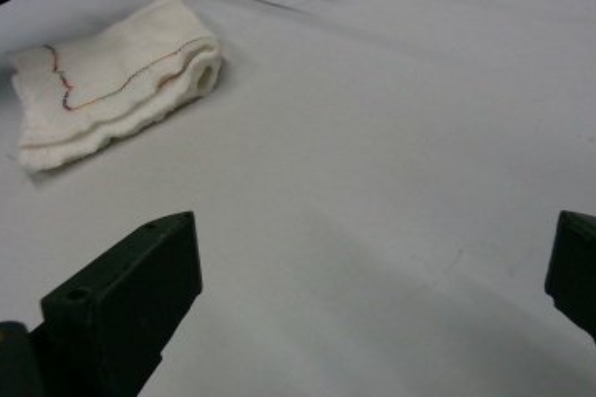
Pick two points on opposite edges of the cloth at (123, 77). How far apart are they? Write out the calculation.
Actual size ≈ 14.2 cm
Endpoints: (24, 114), (219, 42)
Size in pixels = √((219 - 24)² + (114 - 42)²) = 208 px
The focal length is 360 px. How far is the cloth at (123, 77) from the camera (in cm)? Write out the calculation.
Distance from the camera = focal length · actual size / size in pixels = 360 · 14.2 / 208 = 24.6 cm
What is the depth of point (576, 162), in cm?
15.0
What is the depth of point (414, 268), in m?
0.14
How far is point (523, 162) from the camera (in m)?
0.15
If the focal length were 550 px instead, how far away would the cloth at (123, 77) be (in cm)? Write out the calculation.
Distance from the camera = focal length · actual size / size in pixels = 550 · 14.2 / 208 = 37.5 cm
